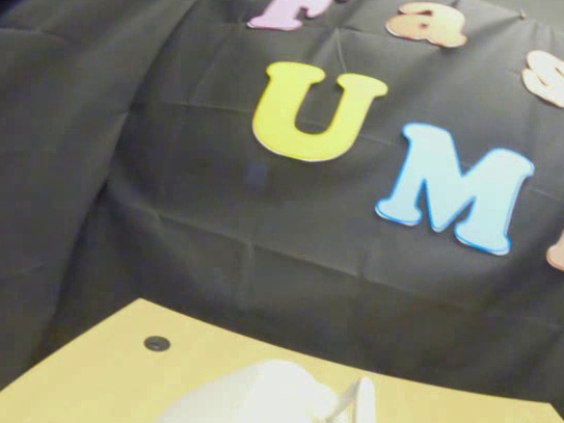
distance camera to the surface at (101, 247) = 120.8 cm
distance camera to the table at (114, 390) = 45.2 cm
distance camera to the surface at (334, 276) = 91.2 cm
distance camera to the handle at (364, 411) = 11.8 cm
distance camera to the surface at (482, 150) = 81.3 cm
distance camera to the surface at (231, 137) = 101.3 cm
